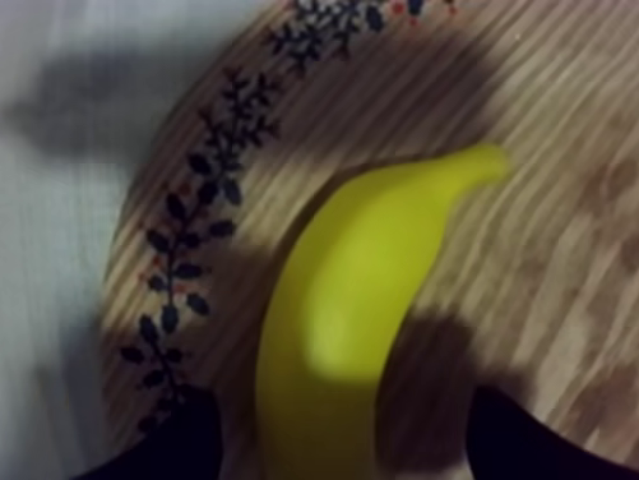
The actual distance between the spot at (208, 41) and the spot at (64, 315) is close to twelve centimetres.
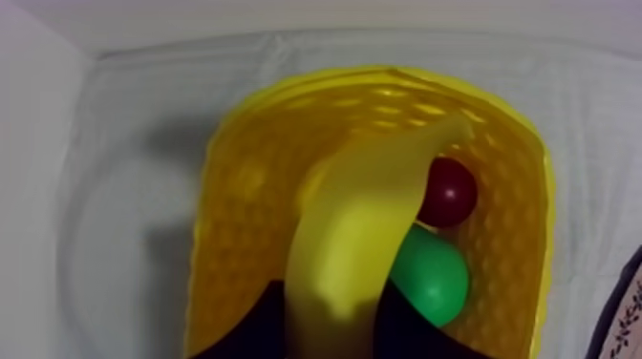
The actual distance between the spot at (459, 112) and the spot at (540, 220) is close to eight centimetres.
